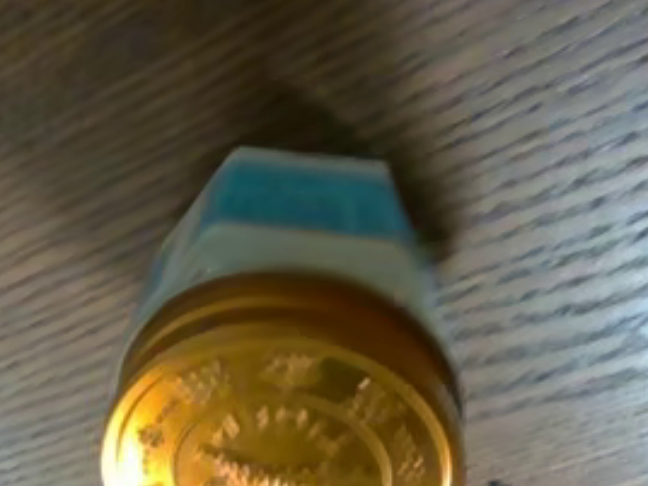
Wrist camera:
- Find the depth of pixel [414, 342].
1) 80 millimeters
2) 39 millimeters
3) 56 millimeters
4) 114 millimeters
- 1
- What's the distance to pixel [571, 226] from the camera position?
1) 126 millimeters
2) 221 millimeters
- 1
- Is pixel [342, 443] nearer the camera than pixel [516, 112], or is it the reverse?
1) pixel [516, 112]
2) pixel [342, 443]
- 2
- Could you check which is nearer to the camera, pixel [88, 194] or pixel [419, 313]?
1) pixel [88, 194]
2) pixel [419, 313]
- 2
